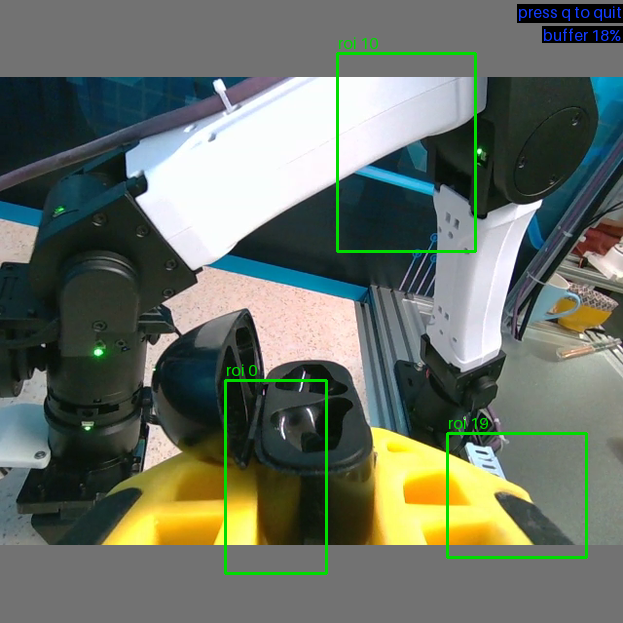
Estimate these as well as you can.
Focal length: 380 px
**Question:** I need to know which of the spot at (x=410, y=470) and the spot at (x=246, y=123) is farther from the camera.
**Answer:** spot at (x=246, y=123)

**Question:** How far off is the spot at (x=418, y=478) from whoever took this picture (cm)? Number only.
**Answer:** 6.8

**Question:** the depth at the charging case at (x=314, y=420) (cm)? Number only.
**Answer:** 7.5

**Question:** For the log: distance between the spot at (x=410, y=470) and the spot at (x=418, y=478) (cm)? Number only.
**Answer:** 0.2

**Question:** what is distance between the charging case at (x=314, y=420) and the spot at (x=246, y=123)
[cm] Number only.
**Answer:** 14.8

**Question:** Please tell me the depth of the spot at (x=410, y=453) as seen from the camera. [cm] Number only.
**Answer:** 7.4

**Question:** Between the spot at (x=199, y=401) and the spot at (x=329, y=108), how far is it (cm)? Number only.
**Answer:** 16.5

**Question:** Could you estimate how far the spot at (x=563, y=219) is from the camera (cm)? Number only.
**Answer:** 64.7

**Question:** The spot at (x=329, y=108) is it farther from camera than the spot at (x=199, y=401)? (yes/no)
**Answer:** yes

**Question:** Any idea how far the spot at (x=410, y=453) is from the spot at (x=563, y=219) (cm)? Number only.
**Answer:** 73.0

